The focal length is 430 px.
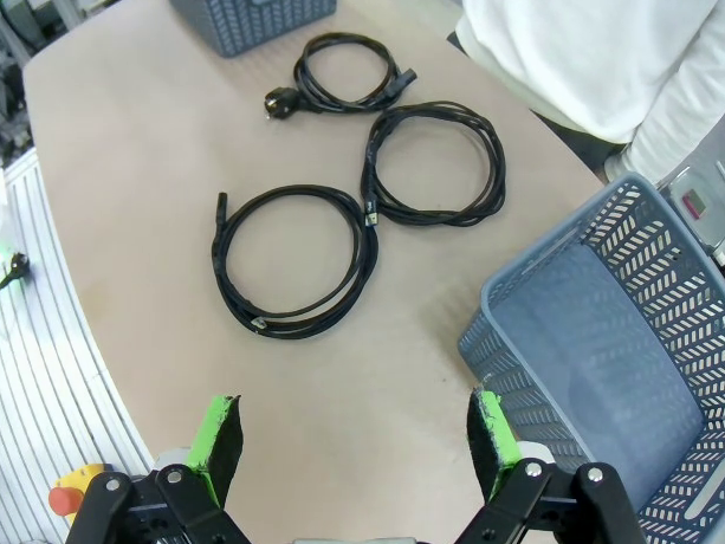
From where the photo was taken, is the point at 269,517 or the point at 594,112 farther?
the point at 594,112

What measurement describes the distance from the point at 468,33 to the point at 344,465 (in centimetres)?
59.4

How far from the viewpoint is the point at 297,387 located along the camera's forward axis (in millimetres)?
384

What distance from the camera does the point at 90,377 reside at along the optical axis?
1.680 ft

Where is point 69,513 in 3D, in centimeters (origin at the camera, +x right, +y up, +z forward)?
(-34.7, -28.3, 35.9)

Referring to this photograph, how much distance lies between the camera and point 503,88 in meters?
0.53

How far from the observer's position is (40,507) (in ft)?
1.42

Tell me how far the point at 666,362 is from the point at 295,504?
1.388 feet

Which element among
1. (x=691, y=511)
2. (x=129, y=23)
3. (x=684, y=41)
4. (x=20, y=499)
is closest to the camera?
(x=691, y=511)

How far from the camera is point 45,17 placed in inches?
56.50

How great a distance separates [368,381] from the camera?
387 millimetres

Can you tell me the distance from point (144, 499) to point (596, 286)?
0.46 meters

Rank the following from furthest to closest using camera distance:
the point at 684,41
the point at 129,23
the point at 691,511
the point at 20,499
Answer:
the point at 129,23 → the point at 20,499 → the point at 684,41 → the point at 691,511

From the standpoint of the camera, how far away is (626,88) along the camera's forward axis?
1.403 ft

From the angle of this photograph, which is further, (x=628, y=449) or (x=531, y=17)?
(x=531, y=17)

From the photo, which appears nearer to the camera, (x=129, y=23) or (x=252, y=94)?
(x=252, y=94)

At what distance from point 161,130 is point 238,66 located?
0.14m

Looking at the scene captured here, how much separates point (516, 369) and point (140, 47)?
70.0 cm

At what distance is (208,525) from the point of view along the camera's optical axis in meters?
0.07

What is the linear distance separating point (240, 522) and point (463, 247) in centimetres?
35.1

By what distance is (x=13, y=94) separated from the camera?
1728 mm

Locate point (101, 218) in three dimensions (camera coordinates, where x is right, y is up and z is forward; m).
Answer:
(-0.315, 0.067, 0.447)

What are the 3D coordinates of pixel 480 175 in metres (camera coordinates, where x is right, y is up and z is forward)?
(0.137, 0.112, 0.474)
